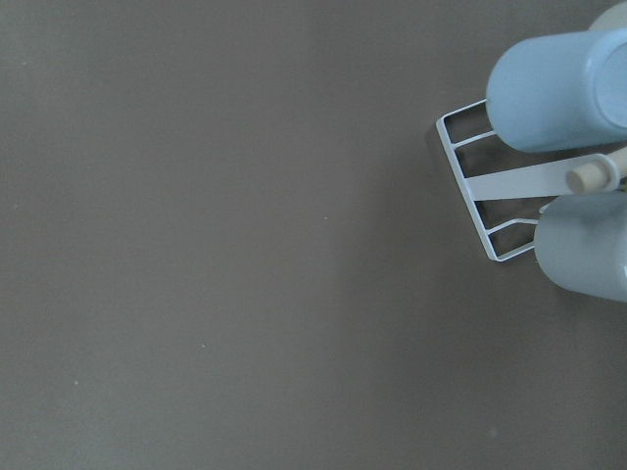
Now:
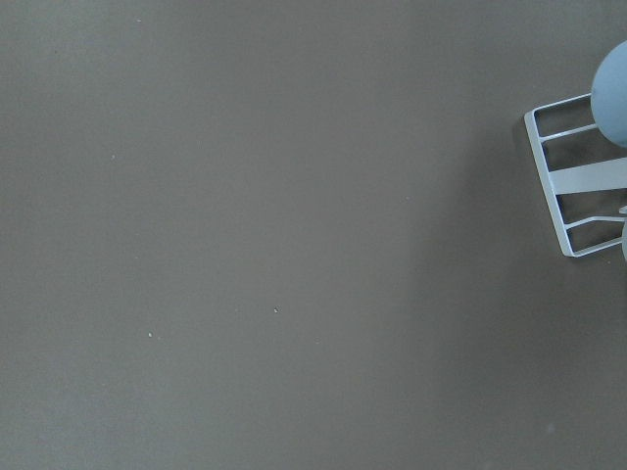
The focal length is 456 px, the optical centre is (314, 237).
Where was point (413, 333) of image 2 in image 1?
[345, 353]
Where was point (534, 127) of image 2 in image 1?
[445, 134]
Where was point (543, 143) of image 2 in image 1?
[456, 149]
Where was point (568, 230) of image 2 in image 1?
[490, 235]
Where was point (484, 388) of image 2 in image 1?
[422, 400]
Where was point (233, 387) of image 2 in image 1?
[168, 427]
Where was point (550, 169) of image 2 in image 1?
[465, 176]
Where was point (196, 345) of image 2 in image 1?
[125, 389]
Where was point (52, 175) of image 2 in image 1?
out of view
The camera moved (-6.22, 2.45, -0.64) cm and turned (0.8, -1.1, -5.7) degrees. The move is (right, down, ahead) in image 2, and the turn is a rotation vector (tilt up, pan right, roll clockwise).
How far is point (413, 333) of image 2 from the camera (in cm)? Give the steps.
Match in image 1: (345, 353)
Lens distortion: small
With the camera's turn undone = (345, 353) rotated by (-0.8, 1.1, 5.7) degrees = (342, 363)
Disparity in x = 342 - 413 = -71 px
Pixels from centre = 342 - 314 = 28 px
Depth = (focal length * move right - pixels from centre * move ahead) / disparity = (456 * (-6.22) - 28 * (-0.64)) / (-71) = (-2836.32 - (-17.92)) / (-71) = -2818.4 / (-71) = 39.7 cm
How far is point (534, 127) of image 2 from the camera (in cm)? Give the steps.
Match in image 1: (445, 134)
Lens distortion: small
With the camera's turn undone = (445, 134) rotated by (-0.8, 1.1, 5.7) degrees = (463, 154)
Disparity in x = 463 - 534 = -71 px
Pixels from centre = 463 - 314 = 149 px
Depth = (focal length * move right - pixels from centre * move ahead) / disparity = (456 * (-6.22) - 149 * (-0.64)) / (-71) = (-2836.32 - (-95.36)) / (-71) = -2740.96 / (-71) = 38.6 cm
